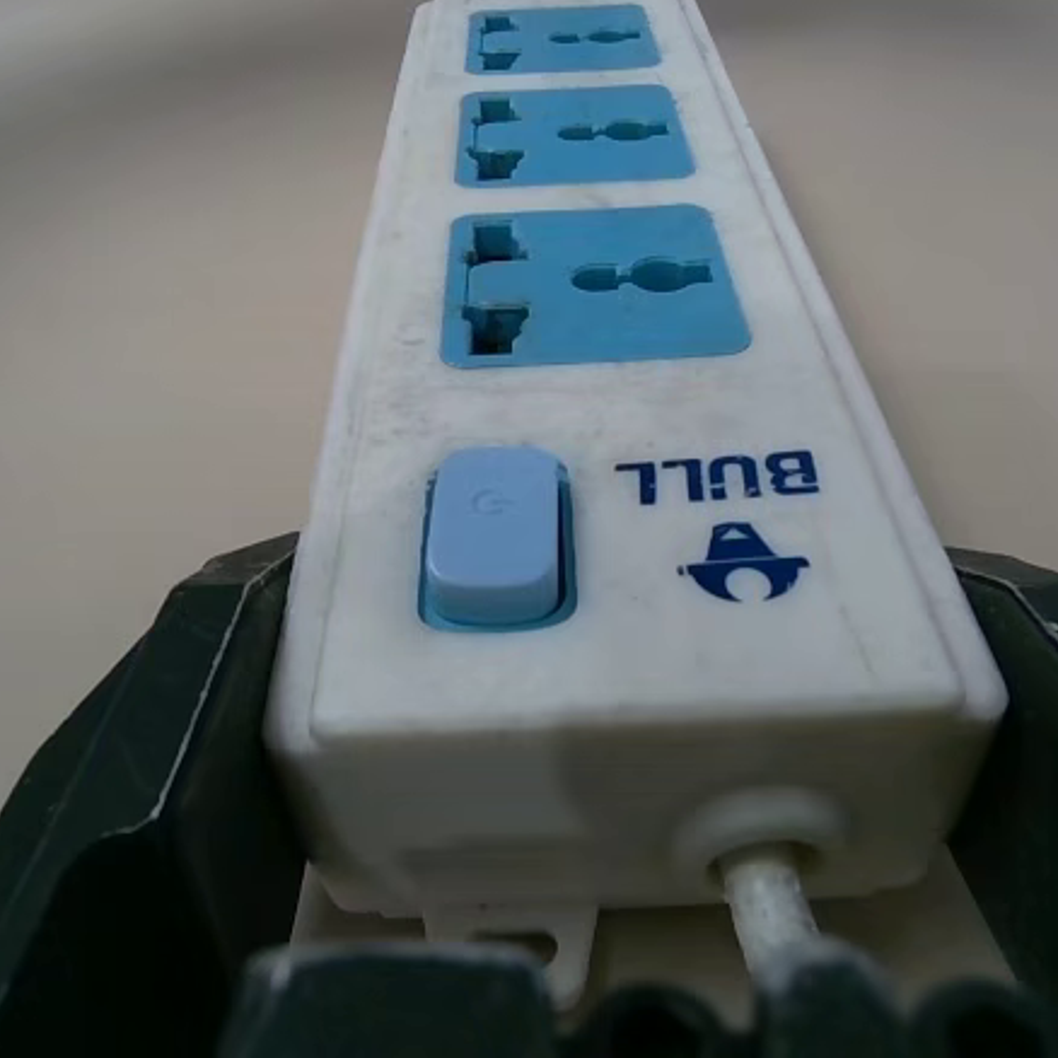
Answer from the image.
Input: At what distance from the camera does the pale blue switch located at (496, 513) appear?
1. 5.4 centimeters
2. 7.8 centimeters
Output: 2
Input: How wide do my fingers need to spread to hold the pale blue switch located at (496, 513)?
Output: 1.0 centimeters
